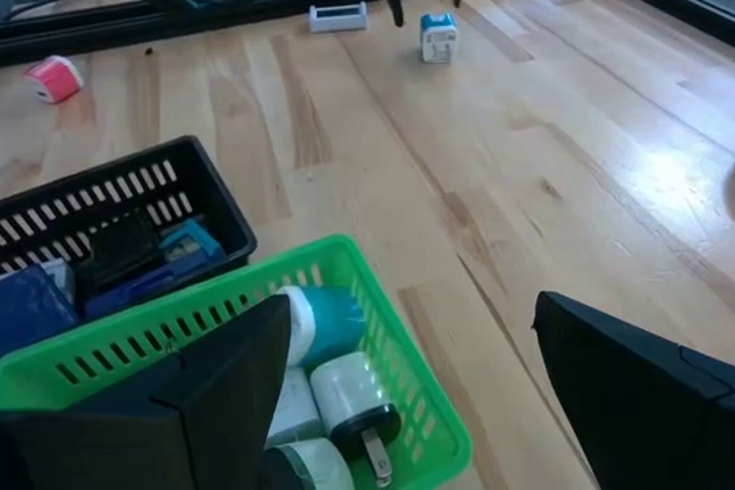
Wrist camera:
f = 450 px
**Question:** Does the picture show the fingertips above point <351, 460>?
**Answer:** Yes

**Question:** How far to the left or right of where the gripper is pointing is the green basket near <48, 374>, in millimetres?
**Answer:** Left: 146 millimeters

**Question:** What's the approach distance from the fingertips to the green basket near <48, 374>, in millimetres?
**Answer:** Approximately 52 millimeters

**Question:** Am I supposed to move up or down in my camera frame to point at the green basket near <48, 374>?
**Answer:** Down

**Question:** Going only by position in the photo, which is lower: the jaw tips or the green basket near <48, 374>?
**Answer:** The green basket near <48, 374>

